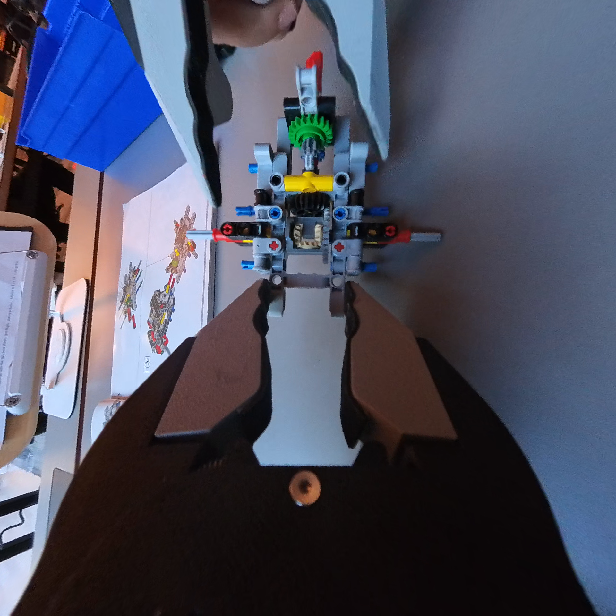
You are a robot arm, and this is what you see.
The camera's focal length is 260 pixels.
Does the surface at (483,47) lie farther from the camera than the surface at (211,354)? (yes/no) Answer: yes
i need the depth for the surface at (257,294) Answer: 11.7 centimeters
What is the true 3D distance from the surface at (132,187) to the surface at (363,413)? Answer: 45.7 centimeters
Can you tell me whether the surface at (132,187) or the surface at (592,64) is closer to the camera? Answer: the surface at (592,64)
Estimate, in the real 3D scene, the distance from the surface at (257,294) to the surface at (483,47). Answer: 17.4 centimeters
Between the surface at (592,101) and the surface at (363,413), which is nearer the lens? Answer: the surface at (363,413)
